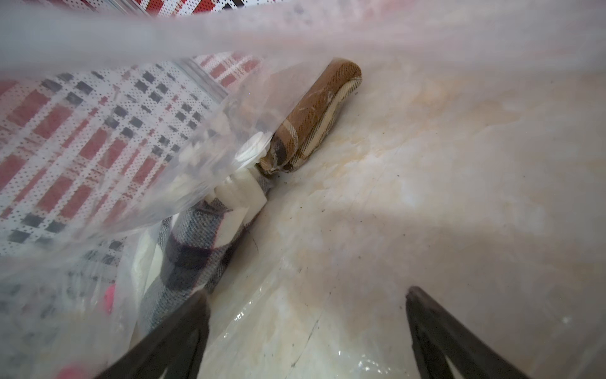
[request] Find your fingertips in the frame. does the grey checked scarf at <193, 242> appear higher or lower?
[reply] higher
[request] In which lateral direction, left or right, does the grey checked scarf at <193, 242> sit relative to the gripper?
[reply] left
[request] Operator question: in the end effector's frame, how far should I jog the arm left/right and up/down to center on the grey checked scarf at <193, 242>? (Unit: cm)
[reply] left by 10.8 cm, down by 4.8 cm
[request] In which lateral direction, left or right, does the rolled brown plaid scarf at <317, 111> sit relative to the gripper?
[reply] right
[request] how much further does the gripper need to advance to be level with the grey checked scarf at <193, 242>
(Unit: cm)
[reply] roughly 9.7 cm
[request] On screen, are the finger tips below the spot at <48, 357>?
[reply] no
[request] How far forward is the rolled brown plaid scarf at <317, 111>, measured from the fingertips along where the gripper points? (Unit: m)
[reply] roughly 0.192 m
